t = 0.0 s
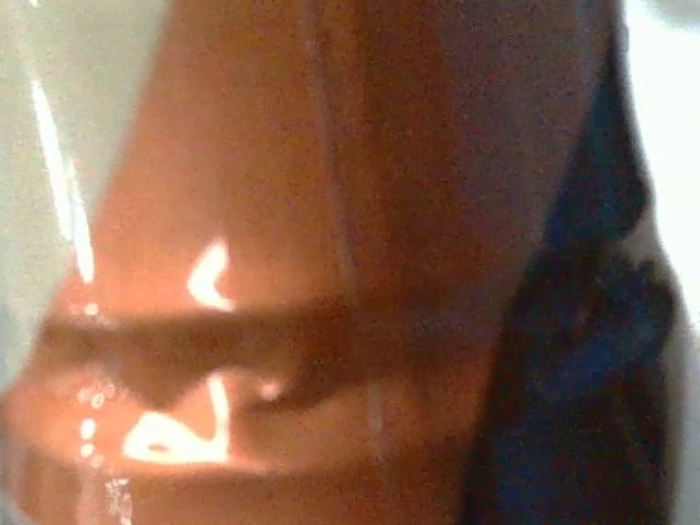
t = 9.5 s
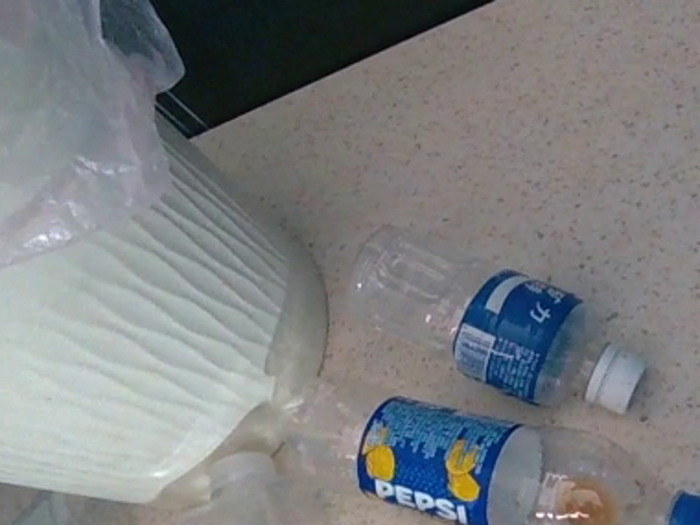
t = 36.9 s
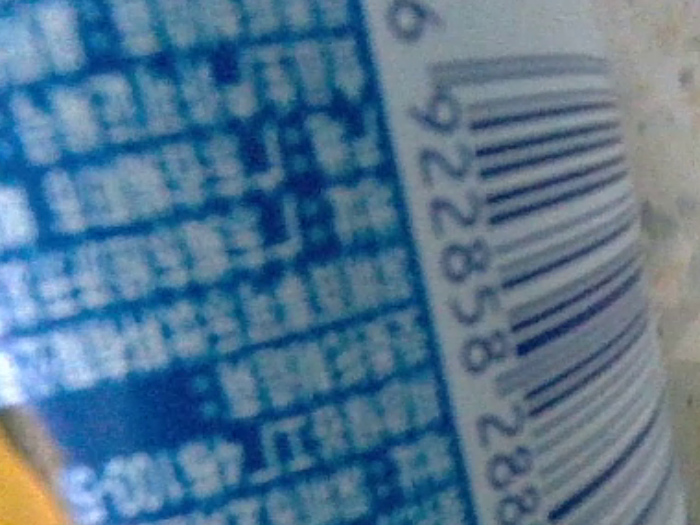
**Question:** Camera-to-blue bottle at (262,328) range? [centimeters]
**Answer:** 4.8 centimetres

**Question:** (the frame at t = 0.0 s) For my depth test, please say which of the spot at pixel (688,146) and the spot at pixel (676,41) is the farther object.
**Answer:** the spot at pixel (688,146)

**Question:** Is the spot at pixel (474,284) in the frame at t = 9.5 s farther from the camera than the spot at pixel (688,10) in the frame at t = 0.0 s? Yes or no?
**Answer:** yes

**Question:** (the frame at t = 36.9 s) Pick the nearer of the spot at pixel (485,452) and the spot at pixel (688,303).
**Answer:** the spot at pixel (485,452)

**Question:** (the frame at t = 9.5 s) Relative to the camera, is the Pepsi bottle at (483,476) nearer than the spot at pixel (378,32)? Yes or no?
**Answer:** yes

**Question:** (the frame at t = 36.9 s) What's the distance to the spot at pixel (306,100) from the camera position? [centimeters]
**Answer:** 4.9 centimetres

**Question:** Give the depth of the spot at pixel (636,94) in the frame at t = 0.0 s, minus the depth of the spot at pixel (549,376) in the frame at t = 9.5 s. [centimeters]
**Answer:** -10.6 centimetres

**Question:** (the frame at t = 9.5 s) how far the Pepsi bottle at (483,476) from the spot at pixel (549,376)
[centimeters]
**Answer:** 6.1 centimetres

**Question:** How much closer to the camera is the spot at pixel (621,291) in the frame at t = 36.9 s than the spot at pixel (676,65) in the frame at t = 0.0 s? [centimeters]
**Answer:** 16.6 centimetres

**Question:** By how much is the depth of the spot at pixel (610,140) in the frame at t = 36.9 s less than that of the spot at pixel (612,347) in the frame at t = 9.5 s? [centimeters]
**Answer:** 28.1 centimetres

